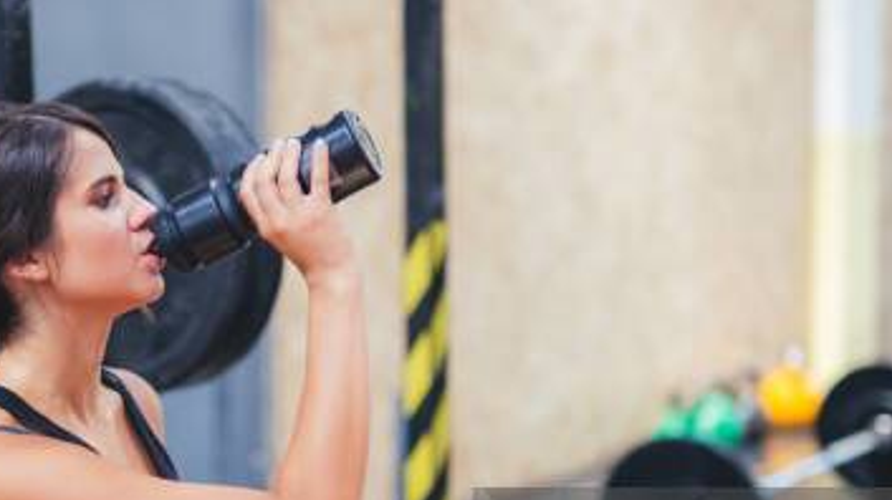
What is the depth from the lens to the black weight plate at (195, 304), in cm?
218.2
